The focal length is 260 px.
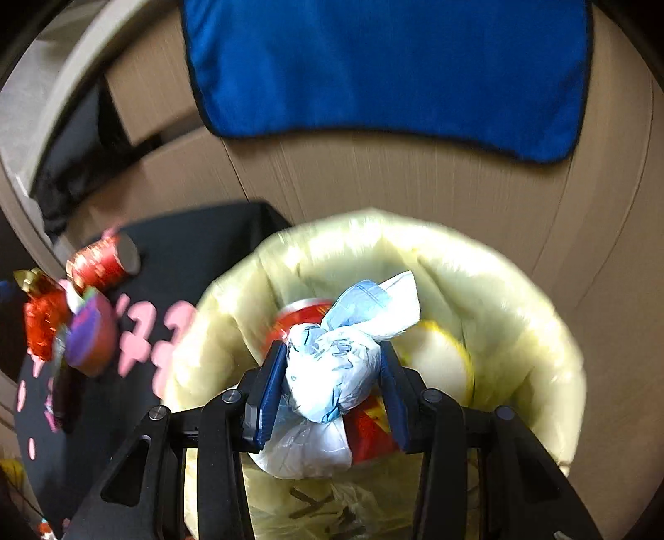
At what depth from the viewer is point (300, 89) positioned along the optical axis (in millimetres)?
167

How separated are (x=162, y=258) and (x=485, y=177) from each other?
336 millimetres

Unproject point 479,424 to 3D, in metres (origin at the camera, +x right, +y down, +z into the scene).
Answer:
(0.049, 0.046, 0.063)

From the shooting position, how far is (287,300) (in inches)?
6.56

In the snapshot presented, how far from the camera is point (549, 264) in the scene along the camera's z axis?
235 mm

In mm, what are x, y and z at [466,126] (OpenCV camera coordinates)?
(111, -127, 159)

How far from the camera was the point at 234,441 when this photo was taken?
0.205ft

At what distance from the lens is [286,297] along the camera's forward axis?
0.166 meters

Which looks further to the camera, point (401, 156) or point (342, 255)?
point (401, 156)

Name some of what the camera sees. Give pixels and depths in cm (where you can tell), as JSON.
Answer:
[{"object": "red can", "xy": [369, 431]}, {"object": "yellow-lined trash bin", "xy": [519, 299], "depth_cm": 11.4}, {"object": "blue cloth", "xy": [385, 67], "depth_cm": 13.9}, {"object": "red cup", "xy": [103, 261]}]

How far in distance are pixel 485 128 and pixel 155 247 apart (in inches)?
14.45

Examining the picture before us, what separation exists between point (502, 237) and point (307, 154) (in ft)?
0.734

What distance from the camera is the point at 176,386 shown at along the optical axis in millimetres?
120

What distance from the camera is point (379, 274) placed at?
6.76 inches

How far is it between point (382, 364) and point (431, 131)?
0.605ft

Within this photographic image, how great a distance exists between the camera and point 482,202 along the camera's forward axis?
0.212 m

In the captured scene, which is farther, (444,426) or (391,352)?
(391,352)
